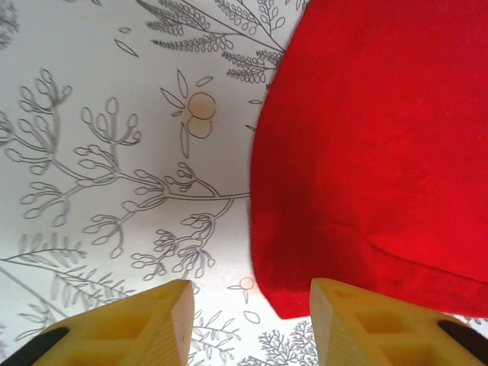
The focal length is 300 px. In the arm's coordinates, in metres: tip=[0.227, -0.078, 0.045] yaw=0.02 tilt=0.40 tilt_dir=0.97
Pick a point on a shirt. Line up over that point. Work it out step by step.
Shirt: at (366, 152)
Going straight down, the gripper lands at: (232, 254)
Gap right in the image ≈ 0.060 m
Gap up in the image ≈ 0.041 m
Image right, in the arm's axes = (cos(yaw), sin(yaw)) = (cos(0.02), sin(0.02)) = (1.000, 0.020)
Image up, in the arm's axes = (-sin(yaw), cos(yaw)) = (-0.020, 1.000)
Move = gap right × image right + gap up × image up = 0.060 × (1.000, 0.020) + 0.041 × (-0.020, 1.000) = (0.059, 0.042) m
Goal = tip + move = (0.227, -0.078) + (0.059, 0.042) = (0.286, -0.036) m
Length of the move = √(0.059² + 0.042²) = 0.072 m
Lined up already (within 0.02 m)? 0.072 ≥ 0.02, so no
